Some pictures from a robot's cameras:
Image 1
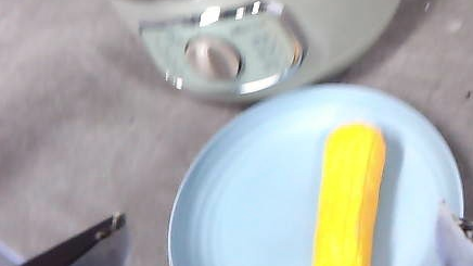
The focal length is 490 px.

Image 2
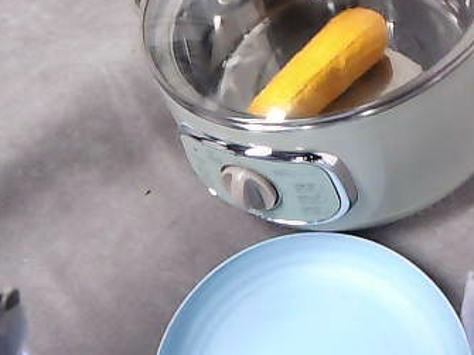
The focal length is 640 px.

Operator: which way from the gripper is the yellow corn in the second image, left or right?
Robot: Right
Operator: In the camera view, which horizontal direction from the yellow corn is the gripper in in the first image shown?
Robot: Left
